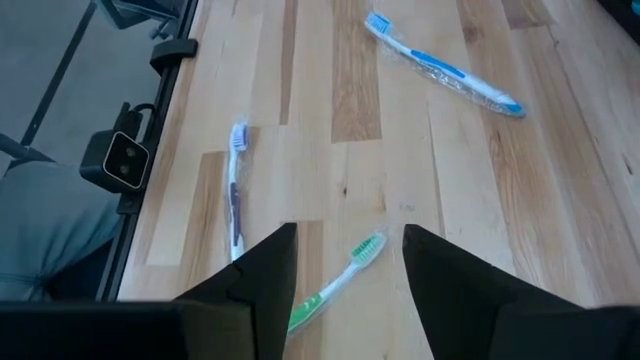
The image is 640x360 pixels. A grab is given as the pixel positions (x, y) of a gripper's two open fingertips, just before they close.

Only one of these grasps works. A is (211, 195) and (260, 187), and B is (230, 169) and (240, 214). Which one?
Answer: A

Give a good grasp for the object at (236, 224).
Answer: [[218, 189], [250, 185]]

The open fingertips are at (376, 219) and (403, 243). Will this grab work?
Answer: No

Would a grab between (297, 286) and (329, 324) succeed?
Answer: Yes

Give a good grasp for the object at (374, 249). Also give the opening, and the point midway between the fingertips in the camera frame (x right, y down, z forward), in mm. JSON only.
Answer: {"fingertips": [[350, 244], [376, 270]], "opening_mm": 28, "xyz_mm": [34, 59, 249]}

